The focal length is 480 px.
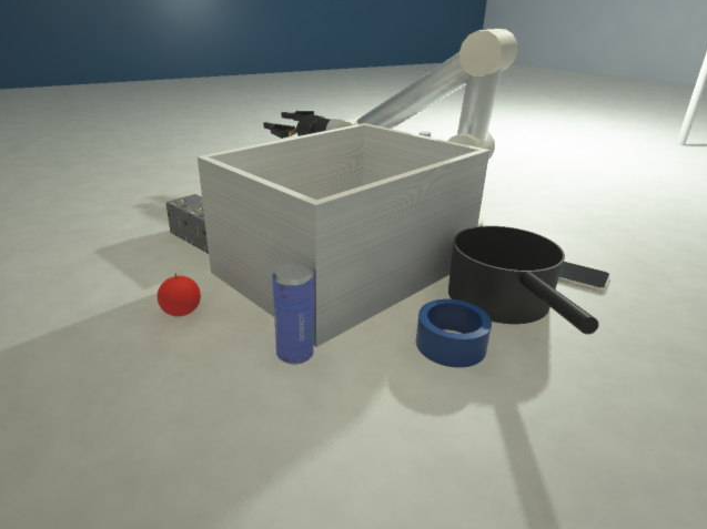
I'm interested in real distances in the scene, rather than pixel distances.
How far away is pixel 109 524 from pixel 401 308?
1.645 feet

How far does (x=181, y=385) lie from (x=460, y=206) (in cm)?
53.5

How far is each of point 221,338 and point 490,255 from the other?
1.639ft

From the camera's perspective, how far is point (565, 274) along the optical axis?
35.77 inches

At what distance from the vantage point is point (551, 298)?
64.1 centimetres

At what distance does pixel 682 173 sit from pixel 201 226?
141.7 centimetres

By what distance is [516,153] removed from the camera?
1.688m

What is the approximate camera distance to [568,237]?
3.524 ft

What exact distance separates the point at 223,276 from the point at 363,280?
278 millimetres

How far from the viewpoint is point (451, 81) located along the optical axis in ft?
3.102

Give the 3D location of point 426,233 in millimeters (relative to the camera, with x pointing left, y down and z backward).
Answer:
(-119, -51, -805)

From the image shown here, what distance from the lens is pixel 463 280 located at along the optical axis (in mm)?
785

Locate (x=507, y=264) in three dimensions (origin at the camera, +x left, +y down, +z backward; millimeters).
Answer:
(-278, 0, -901)

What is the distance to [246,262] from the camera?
774 mm

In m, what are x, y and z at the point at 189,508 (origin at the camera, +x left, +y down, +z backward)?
(0.162, 0.240, -0.468)

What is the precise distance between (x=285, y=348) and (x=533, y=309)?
0.388 m

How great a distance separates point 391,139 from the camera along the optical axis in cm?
98.4

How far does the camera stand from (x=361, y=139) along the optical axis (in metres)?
1.030
